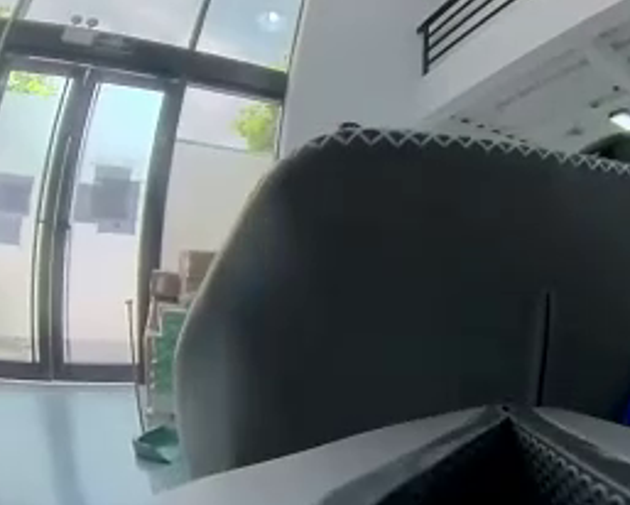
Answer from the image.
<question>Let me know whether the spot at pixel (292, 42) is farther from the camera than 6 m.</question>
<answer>no</answer>
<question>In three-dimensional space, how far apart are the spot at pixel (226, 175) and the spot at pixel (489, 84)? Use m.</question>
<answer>2.361 m</answer>
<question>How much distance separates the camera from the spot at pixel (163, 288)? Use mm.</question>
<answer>2795 mm</answer>
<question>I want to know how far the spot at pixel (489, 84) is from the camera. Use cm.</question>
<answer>256.6 cm</answer>
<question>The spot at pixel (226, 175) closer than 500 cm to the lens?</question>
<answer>yes</answer>
